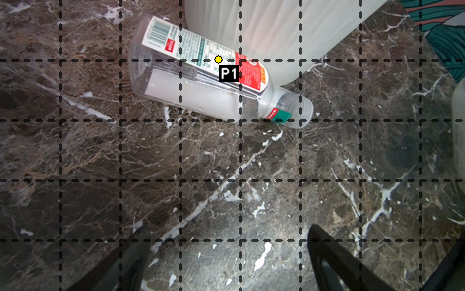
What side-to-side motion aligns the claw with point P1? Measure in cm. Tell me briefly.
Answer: Roughly 0.7 cm left.
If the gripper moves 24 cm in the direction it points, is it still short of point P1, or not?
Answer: no
